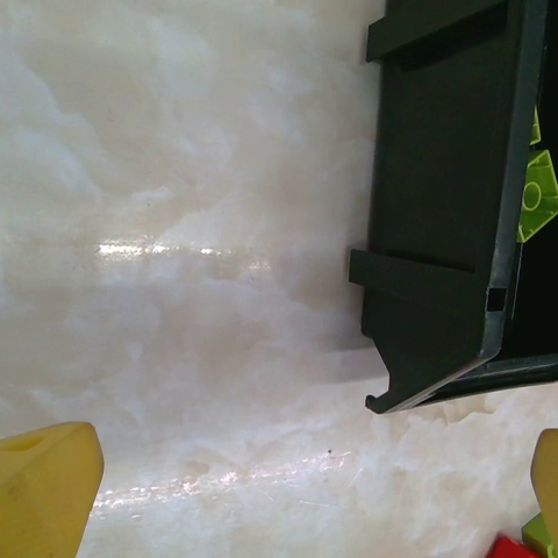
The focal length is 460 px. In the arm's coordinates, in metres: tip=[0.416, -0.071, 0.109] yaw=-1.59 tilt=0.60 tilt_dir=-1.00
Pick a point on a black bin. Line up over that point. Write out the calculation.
Black bin: at (449, 233)
Spot straight below the gripper: (195, 343)
Gap right in the image ≈ 0.069 m
Gap up in the image ≈ 0.042 m
Image right, in the arm's axes = (cos(yaw), sin(yaw)) = (cos(-1.59), sin(-1.59)) = (-0.019, -1.000)
Image up, in the arm's axes = (-sin(yaw), cos(yaw)) = (1.000, -0.019)
Move = gap right × image right + gap up × image up = 0.069 × (-0.019, -1.000) + 0.042 × (1.000, -0.019) = (0.041, -0.070) m
New position = tip + move = (0.416, -0.071) + (0.041, -0.070) = (0.457, -0.141) m
Distance to move = √(0.041² + (-0.070)²) = 0.081 m
Lined up already (within 0.02 m)? 0.081 ≥ 0.02, so no
